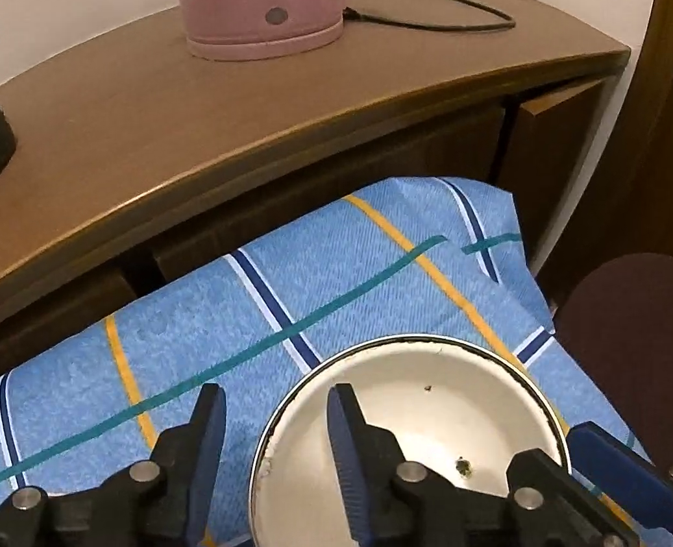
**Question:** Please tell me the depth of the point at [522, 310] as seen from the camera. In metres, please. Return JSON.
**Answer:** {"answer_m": 0.199}

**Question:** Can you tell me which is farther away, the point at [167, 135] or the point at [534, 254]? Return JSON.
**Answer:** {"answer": "point at [534, 254]"}

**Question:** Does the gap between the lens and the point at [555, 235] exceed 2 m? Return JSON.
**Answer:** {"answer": false}

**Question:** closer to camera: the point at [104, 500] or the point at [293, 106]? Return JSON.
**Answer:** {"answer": "point at [104, 500]"}

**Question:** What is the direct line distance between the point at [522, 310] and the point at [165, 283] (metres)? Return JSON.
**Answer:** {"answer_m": 0.208}

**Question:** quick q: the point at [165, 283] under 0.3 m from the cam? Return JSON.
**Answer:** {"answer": true}

